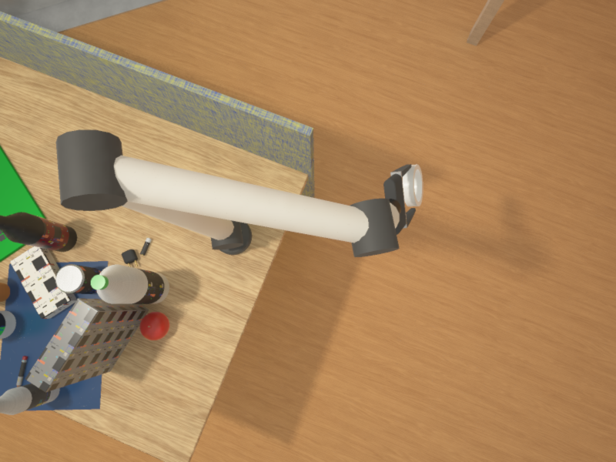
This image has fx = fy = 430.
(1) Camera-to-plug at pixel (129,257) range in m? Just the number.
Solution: 1.19
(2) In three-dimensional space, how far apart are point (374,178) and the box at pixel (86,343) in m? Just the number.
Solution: 1.33
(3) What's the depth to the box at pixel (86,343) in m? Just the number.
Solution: 0.94
